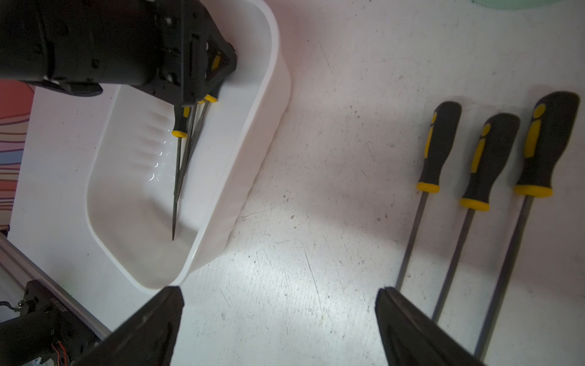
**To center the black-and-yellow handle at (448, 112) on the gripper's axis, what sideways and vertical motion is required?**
right by 11.7 centimeters and up by 6.4 centimeters

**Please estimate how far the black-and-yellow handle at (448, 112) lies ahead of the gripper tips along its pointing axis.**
about 9.1 centimeters

